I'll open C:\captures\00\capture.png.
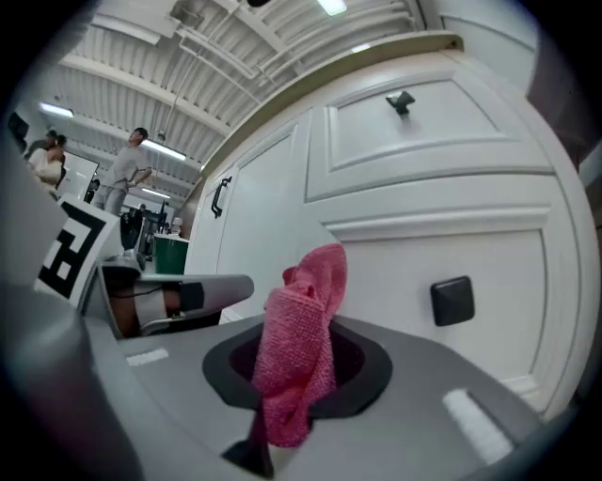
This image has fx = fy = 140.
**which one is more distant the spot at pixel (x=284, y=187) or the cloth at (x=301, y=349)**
The spot at pixel (x=284, y=187)

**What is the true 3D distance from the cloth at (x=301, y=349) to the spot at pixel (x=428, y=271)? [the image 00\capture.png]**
Around 10.3 cm

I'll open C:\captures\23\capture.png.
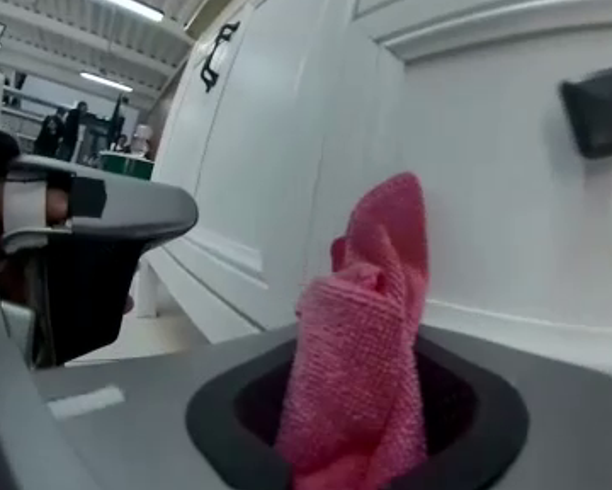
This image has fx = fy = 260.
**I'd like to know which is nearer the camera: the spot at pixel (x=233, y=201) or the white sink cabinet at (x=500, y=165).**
The white sink cabinet at (x=500, y=165)

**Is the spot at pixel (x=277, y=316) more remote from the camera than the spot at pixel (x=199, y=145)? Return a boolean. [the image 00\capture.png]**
False

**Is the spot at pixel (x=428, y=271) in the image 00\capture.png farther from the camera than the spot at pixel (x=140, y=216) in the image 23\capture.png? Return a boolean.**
False

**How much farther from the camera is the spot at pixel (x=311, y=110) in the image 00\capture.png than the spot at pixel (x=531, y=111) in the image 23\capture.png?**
14.6 cm

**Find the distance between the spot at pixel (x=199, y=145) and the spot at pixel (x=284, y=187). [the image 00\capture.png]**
Around 364.0 cm

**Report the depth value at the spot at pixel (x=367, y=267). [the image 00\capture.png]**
Around 11.4 cm

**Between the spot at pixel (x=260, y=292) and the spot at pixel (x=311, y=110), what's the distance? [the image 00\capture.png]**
Around 32.9 cm

